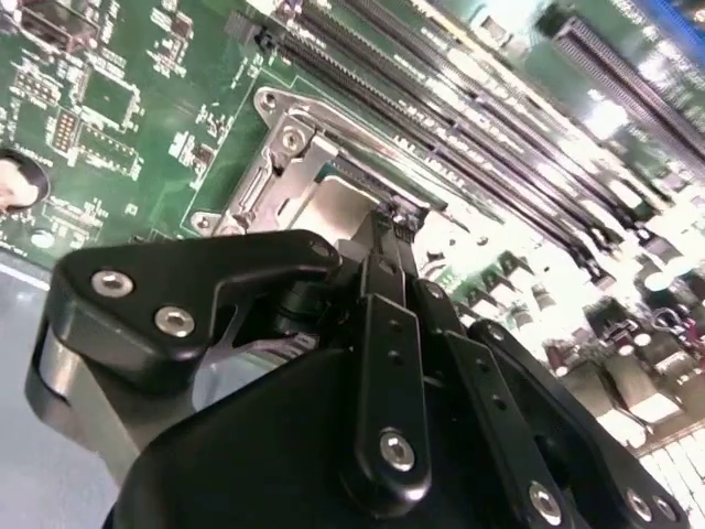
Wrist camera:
From the viewpoint of this photo, the spot at pixel (223, 108) is 14.3cm away.
The camera depth at the spot at pixel (424, 174) is 15.2cm.
Looking at the spot at pixel (393, 355) and the spot at pixel (419, 60), what sits nearer the lens is the spot at pixel (393, 355).
The range from the camera to the spot at pixel (98, 379) is 6.8cm.
The z-distance from the camera to the spot at pixel (665, 169) is 14.9cm.
Measured from the camera, the spot at pixel (184, 360) is 6.8cm away.
The actual distance between the spot at pixel (184, 360) and the spot at pixel (665, 169) is close to 16.4cm.
